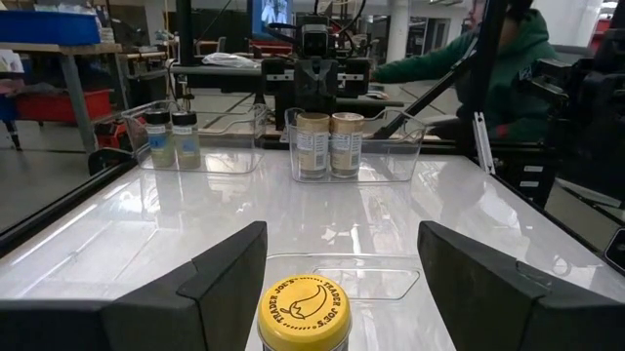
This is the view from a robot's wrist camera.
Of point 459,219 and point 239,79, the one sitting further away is point 239,79.
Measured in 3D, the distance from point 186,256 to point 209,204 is 134 millimeters.
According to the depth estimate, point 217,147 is 754 millimeters from the camera.
